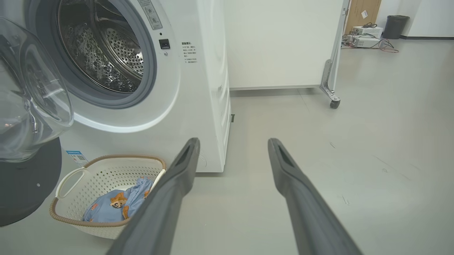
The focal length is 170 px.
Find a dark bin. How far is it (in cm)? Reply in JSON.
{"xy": [396, 22], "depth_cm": 211.0}
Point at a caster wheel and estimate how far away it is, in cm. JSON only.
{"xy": [335, 103], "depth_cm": 90.8}
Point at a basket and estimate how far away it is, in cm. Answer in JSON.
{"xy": [112, 172], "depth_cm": 58.9}
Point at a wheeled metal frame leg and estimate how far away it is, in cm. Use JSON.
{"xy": [324, 85], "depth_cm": 102.0}
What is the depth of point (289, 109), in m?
0.966
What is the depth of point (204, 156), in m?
0.564
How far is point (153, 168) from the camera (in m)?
0.565
